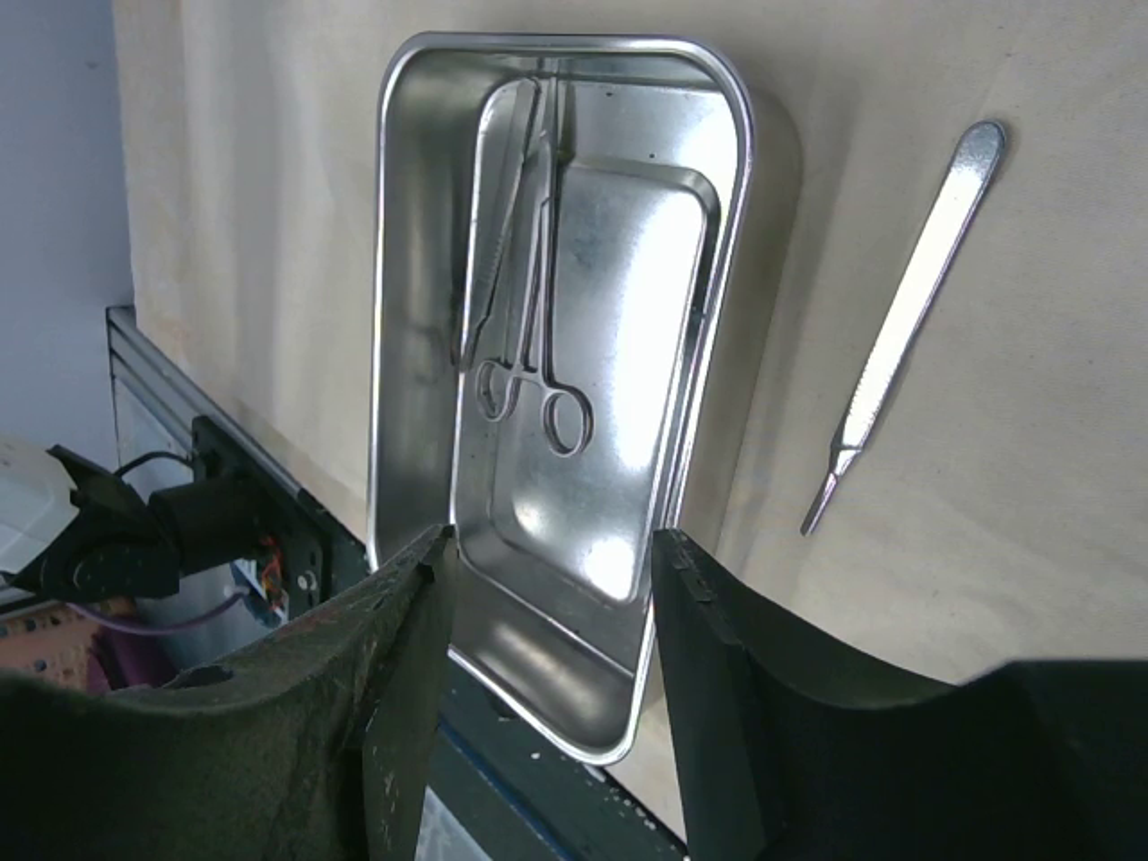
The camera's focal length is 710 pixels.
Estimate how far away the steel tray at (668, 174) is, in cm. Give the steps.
Actual size ≈ 23.8 cm
Opposite edges: (571, 753), (592, 38)
Apparent size = √((592 - 571)² + (753 - 38)²) = 715 px
Depth = focal length × actual size / apparent size = 710 × 23.8 / 715 = 23.6 cm
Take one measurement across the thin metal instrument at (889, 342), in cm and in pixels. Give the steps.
Actual size ≈ 12.4 cm
Opposite edges: (802, 531), (993, 121)
Apparent size = √((993 - 802)² + (531 - 121)²) = 452 px
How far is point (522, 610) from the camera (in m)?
0.328
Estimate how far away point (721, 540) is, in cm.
24.9
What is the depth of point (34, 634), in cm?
69.0
